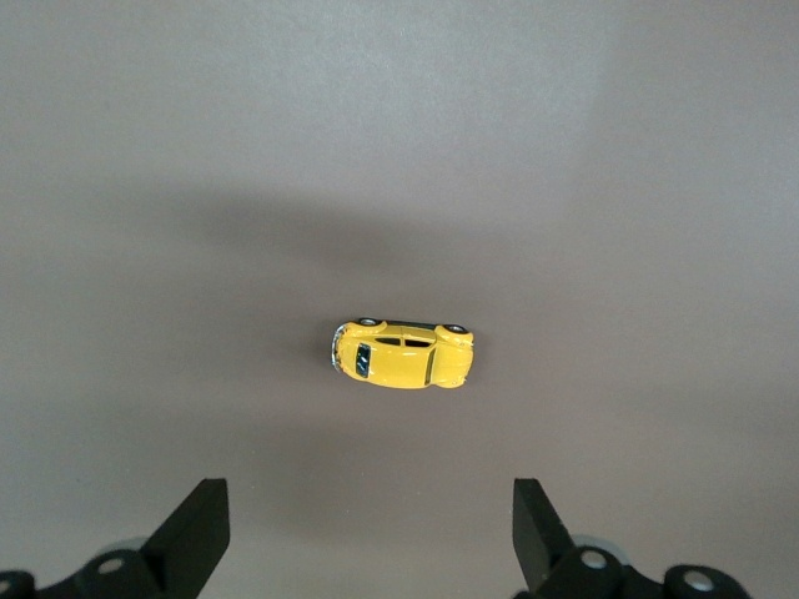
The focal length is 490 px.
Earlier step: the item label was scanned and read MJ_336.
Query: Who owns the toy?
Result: I can't tell from the photo who owns it.
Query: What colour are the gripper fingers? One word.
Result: Black
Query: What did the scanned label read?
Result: The scanned label read MJ_336.
Query: What's the image-vertical offset of the car @ (402, 356) from the gripper's line in the wrist camera? Roughly is fine.
Result: Up by 8 mm
Query: In the direction the fingers point, how far is the car @ (402, 356) ahead of the jaws? Roughly is fine.
Result: 191 mm
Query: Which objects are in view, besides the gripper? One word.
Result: Car
Query: Estimate the left/right move needed to align the gripper with the car @ (402, 356). Roughly is fine.
Result: Right by 9 mm
